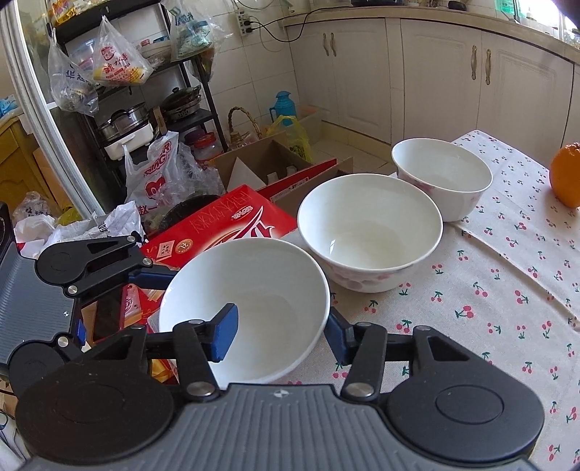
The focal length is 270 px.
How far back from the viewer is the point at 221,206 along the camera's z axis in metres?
0.580

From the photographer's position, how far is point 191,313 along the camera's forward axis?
0.168 metres

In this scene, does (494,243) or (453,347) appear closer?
(453,347)

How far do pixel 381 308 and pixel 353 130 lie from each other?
149.4 cm

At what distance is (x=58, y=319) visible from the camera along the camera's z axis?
11.8cm

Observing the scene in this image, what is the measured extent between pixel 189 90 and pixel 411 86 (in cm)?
106.5

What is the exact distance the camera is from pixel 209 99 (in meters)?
1.093

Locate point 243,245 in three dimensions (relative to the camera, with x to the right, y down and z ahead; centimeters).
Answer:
(-2.5, -0.3, 18.0)

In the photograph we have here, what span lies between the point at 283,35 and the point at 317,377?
1.825m

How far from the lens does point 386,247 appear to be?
23.0 cm

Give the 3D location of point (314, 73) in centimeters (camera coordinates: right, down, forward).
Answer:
(20.7, -108.4, 140.5)

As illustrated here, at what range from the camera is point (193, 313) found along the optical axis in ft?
0.553

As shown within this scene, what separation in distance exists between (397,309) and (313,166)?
61.4cm

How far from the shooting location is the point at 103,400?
0.147 feet

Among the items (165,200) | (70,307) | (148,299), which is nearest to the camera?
(70,307)

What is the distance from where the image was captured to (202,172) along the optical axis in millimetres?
978

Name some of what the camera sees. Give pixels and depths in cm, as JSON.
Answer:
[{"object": "red box", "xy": [232, 225], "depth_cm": 52.2}]

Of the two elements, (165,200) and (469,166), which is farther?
(165,200)
